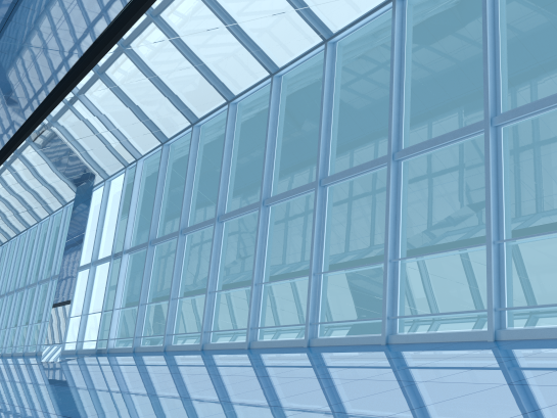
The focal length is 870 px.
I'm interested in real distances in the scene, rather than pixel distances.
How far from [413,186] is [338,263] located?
22.0 ft

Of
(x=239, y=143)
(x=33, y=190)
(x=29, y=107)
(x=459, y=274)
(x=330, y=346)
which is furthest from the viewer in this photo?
(x=459, y=274)

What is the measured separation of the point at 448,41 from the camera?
4789cm

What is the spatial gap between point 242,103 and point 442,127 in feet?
36.9

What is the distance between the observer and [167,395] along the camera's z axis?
9.73 metres

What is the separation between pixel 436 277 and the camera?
42887 mm

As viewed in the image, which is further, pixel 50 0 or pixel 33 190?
pixel 33 190

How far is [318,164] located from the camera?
1351 cm

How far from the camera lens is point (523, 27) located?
50343 mm

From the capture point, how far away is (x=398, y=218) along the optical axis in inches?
455

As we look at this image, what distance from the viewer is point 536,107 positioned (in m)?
9.30

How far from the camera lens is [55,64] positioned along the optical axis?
31.5 ft

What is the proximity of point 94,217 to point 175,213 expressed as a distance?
16049 mm

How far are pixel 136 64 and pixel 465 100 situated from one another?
1525 inches

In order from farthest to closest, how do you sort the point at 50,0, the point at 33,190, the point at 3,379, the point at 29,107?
the point at 33,190 > the point at 3,379 > the point at 29,107 > the point at 50,0

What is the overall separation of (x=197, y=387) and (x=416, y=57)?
38.8m

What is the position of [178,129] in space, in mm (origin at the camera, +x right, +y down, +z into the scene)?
(-2187, -1730, 19047)

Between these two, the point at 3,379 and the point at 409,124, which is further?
the point at 409,124

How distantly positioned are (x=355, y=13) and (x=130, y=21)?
4650 mm

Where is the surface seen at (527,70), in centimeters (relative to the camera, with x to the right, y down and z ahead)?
(1436, -792, 4977)

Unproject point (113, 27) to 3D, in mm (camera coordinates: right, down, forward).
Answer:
(-1728, -1875, 8892)

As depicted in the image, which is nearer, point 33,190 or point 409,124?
point 33,190

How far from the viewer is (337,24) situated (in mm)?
12660
